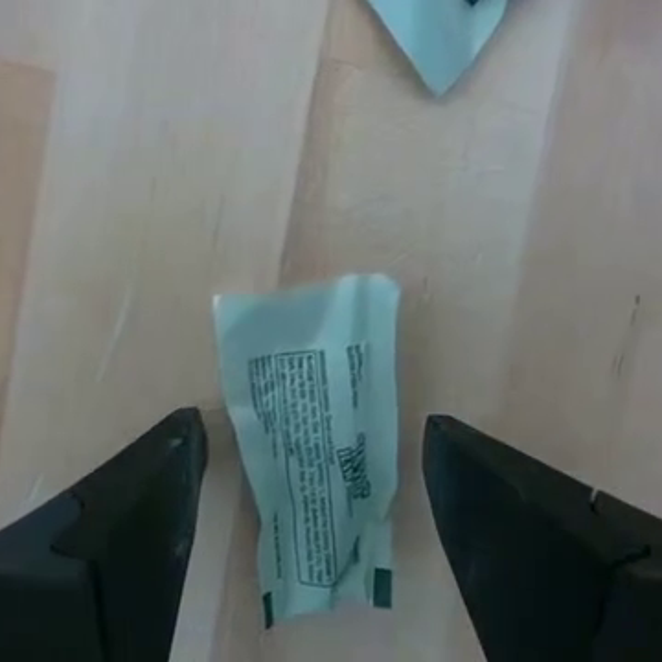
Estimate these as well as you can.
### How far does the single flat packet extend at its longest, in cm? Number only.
5.4

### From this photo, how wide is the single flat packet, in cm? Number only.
2.5

